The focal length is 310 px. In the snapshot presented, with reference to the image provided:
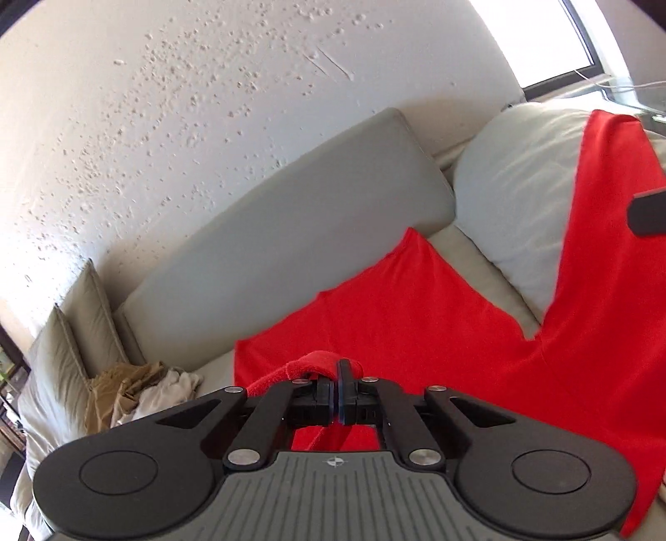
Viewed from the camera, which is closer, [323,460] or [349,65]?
[323,460]

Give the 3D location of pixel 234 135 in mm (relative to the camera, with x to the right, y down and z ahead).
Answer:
(-241, -365, 628)

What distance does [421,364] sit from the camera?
0.967 feet

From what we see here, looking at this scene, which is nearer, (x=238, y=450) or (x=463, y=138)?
(x=238, y=450)

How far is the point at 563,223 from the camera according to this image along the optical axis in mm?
244

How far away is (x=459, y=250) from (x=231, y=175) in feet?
1.788

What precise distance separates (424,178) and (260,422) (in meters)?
0.534

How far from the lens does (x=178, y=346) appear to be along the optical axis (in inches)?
27.55

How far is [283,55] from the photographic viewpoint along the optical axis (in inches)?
21.13

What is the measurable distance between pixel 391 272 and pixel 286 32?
59.0 centimetres

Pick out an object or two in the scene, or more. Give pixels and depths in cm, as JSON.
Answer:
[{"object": "red garment", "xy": [396, 308], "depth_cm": 39.6}, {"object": "flat grey back cushion", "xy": [290, 233], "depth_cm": 58.5}, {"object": "pale beige sofa", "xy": [466, 254], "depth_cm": 41.7}]

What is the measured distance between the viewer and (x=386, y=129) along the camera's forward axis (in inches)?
20.35

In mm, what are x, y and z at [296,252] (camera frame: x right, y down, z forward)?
(-78, -75, 588)

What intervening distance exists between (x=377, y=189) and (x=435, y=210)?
0.364 feet

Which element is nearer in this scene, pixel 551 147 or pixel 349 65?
pixel 551 147

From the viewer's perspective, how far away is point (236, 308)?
63.8cm

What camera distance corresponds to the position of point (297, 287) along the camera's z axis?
23.51 inches

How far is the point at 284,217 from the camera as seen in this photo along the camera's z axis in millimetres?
585
